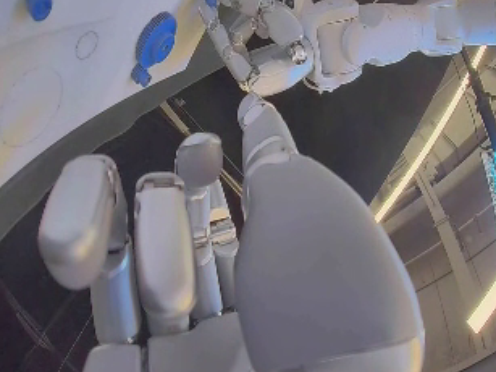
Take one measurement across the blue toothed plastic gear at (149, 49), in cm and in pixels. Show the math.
True size: about 7.6 cm
Endpoints: (132, 76), (172, 17)
Apparent size = sqrt((172 - 132)^2 + (76 - 17)^2) = 71 px
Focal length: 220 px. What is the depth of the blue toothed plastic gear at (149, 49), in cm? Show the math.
Depth = focal length * true size / apparent size = 220 * 7.6 / 71 = 23.5 cm
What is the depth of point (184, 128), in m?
0.971
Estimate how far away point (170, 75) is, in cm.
35.8
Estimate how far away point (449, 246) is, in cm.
165.3
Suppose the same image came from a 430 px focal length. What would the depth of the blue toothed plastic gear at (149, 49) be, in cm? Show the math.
Depth = focal length * true size / apparent size = 430 * 7.6 / 71 = 46.0 cm
